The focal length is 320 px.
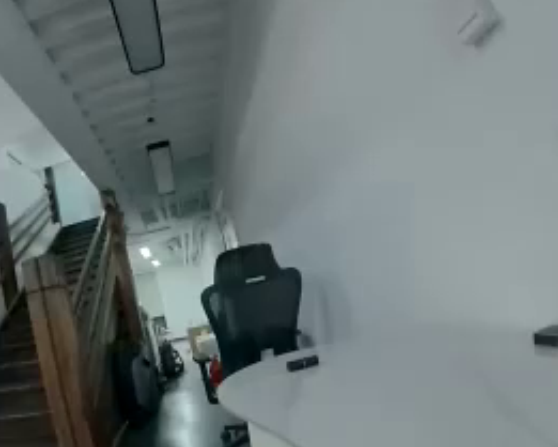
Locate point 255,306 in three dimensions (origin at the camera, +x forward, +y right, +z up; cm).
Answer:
(156.9, -10.0, -40.0)

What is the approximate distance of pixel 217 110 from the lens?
3025 millimetres

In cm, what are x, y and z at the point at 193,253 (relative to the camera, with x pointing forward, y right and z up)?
(477.8, -125.4, -43.3)

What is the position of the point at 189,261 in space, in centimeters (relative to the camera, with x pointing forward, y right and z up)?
(474.0, -131.4, -56.1)

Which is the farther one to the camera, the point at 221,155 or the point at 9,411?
the point at 221,155

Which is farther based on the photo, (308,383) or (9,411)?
(9,411)

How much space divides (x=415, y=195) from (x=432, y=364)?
0.483 meters

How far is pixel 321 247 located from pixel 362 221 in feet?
1.297

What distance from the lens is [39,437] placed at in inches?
51.74

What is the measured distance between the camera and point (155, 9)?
1.304 metres

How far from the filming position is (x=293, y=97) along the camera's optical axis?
1505 millimetres

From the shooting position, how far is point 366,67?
99.2cm

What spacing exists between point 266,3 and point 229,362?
170.2cm

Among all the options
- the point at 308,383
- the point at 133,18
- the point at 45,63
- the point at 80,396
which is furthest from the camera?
the point at 45,63

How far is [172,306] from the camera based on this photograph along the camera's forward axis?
14.353ft

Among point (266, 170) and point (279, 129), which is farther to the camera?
point (266, 170)

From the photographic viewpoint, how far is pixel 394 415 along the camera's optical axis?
408mm

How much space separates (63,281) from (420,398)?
126.4cm

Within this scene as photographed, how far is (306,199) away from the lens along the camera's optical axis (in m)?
1.654

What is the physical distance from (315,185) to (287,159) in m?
0.302

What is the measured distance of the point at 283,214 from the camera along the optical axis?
200.1cm

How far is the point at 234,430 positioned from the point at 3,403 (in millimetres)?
1658

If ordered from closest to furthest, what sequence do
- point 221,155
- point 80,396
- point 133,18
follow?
1. point 80,396
2. point 133,18
3. point 221,155
